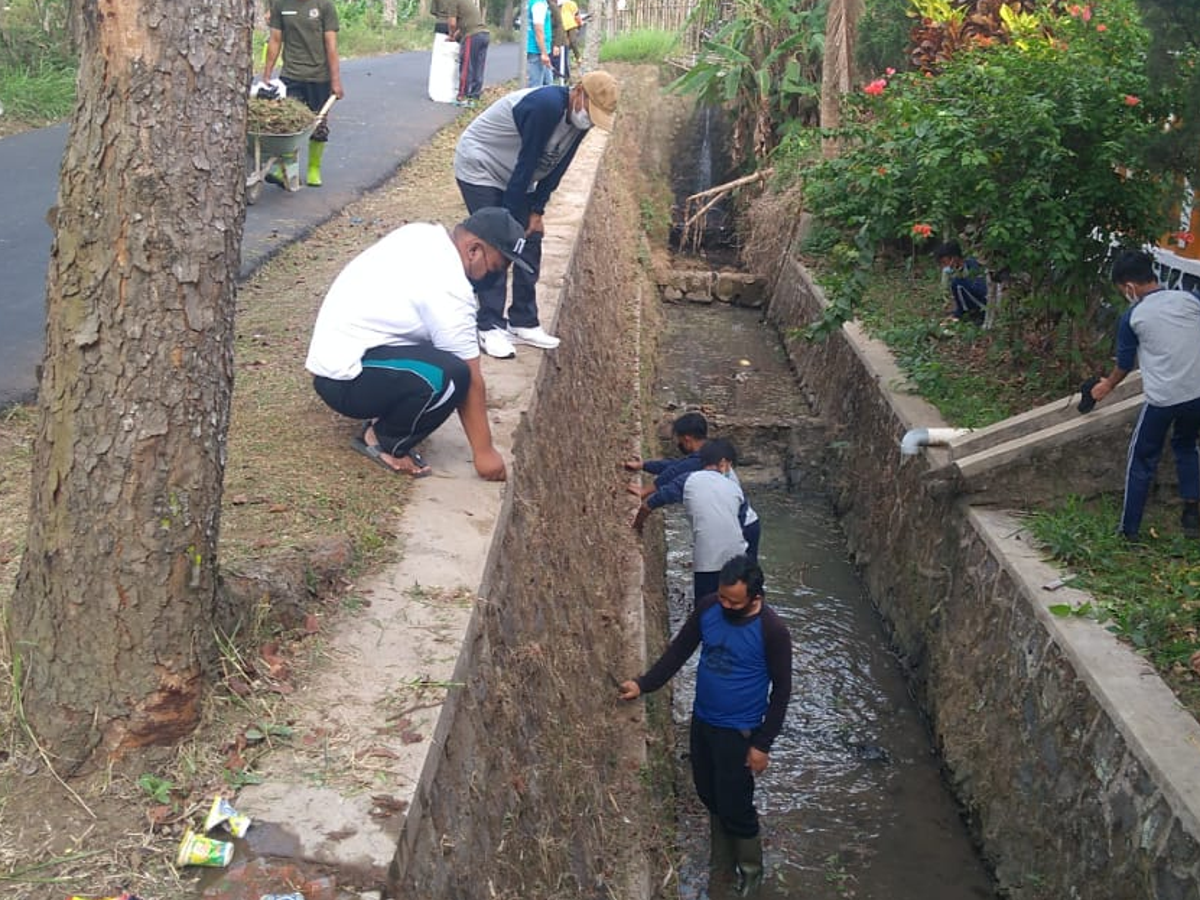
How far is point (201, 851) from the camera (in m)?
3.04
